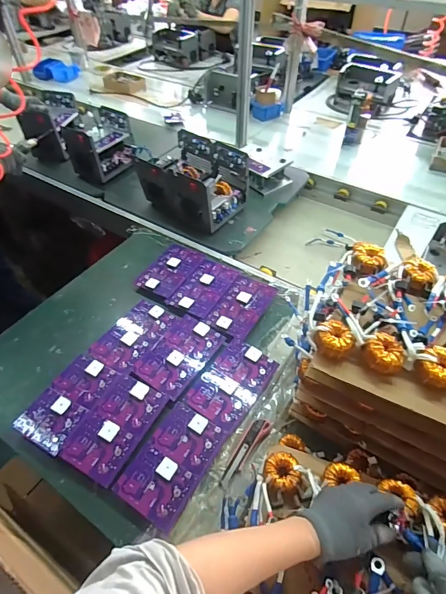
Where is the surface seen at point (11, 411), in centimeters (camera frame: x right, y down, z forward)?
(-45.5, 24.6, 76.7)

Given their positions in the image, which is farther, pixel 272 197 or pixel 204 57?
pixel 204 57

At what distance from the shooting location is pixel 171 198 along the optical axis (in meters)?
1.147

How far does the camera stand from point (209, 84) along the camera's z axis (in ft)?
5.872

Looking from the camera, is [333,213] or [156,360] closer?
[156,360]

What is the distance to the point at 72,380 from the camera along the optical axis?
79.1 cm

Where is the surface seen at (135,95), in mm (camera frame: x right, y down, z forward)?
(-484, -1114, 1970)

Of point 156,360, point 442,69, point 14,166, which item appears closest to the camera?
point 156,360

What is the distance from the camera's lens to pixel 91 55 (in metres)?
2.365

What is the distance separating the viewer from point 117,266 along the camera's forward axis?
106.8cm

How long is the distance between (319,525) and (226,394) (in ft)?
1.072

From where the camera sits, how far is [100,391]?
0.772 meters

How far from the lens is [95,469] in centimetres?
67.0

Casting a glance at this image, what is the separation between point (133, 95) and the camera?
1990mm

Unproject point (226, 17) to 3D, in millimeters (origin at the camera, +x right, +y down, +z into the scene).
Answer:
(24, -1783, 2273)

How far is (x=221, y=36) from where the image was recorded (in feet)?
7.650

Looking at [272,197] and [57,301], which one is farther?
[272,197]

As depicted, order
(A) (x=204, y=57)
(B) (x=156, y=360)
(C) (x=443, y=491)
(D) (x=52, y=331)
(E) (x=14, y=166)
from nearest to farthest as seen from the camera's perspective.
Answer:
(C) (x=443, y=491) < (B) (x=156, y=360) < (D) (x=52, y=331) < (E) (x=14, y=166) < (A) (x=204, y=57)

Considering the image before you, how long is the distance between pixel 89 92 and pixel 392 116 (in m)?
1.624

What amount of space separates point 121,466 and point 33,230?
1.673 metres

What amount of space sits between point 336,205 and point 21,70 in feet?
6.462

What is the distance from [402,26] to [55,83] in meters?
2.071

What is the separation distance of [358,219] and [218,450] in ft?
3.280
